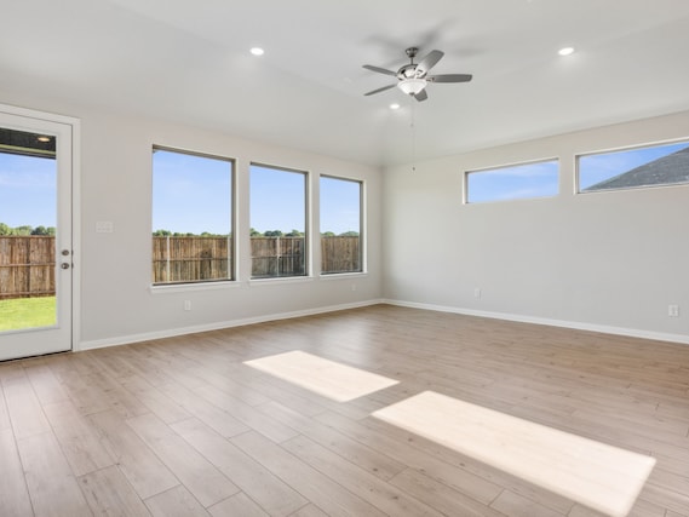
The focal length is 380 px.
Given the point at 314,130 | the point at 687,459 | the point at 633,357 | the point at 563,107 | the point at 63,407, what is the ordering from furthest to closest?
the point at 314,130
the point at 563,107
the point at 633,357
the point at 63,407
the point at 687,459

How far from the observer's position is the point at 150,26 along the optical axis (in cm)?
336

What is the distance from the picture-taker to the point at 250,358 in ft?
12.6

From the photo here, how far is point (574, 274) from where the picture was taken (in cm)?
527

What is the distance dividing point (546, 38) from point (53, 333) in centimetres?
578

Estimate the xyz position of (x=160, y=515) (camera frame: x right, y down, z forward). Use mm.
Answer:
(-766, 1067, 1567)

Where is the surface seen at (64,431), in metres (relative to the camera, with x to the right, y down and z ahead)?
(-1.70, 1.05, 2.29)

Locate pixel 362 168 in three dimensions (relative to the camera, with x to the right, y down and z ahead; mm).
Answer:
(341, -1714, 7260)

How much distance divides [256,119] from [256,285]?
7.71ft

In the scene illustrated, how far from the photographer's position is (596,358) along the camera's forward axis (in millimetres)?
3869

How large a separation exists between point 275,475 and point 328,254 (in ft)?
16.8

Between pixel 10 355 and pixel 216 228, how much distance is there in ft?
8.63

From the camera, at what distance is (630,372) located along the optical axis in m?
3.46

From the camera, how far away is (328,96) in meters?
4.98

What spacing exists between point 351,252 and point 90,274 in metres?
4.32

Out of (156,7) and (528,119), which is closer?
(156,7)

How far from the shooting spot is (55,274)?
156 inches

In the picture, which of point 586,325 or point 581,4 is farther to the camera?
point 586,325

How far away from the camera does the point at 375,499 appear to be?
5.51 feet

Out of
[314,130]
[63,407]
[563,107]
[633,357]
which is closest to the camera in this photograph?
[63,407]

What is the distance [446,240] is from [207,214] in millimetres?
3929

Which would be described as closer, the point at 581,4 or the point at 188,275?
the point at 581,4

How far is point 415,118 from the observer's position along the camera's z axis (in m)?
5.66
